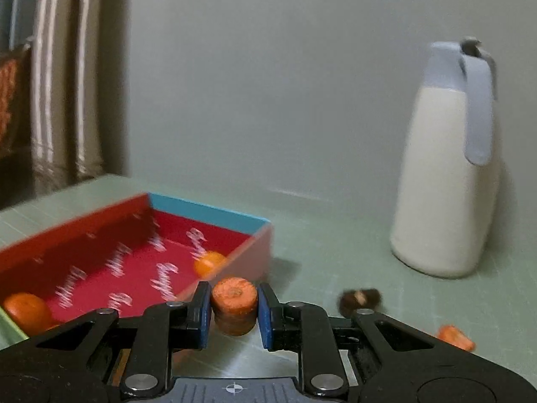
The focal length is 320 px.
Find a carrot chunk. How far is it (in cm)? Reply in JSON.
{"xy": [235, 304], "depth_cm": 11.7}
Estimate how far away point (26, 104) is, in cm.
69.8
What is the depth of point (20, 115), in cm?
69.9
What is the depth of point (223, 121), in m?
0.575
